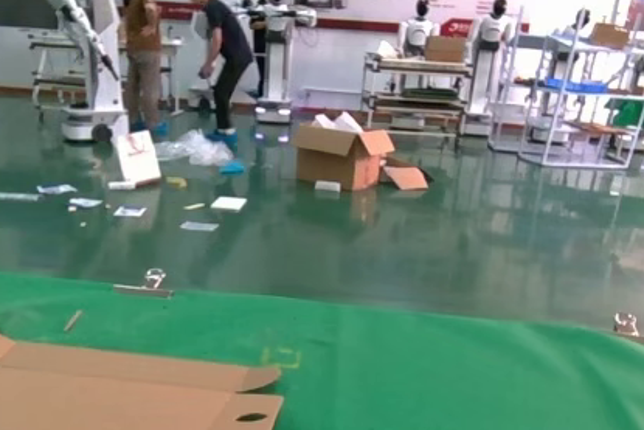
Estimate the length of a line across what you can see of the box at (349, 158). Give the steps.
Physical size ≈ 56.8 cm
Endpoints: (297, 155), (379, 161)
Size in the image = √((379 − 297)² + (161 − 155)²) = 82 px
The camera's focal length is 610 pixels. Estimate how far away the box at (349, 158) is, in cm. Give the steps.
Depth = focal length × physical size / size in the image = 610 × 56.8 / 82 = 422.5 cm
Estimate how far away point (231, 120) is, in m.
5.707
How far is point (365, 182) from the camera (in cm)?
420.4
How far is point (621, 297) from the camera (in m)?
2.775
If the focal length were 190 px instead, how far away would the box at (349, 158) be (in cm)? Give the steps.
Depth = focal length × physical size / size in the image = 190 × 56.8 / 82 = 131.6 cm
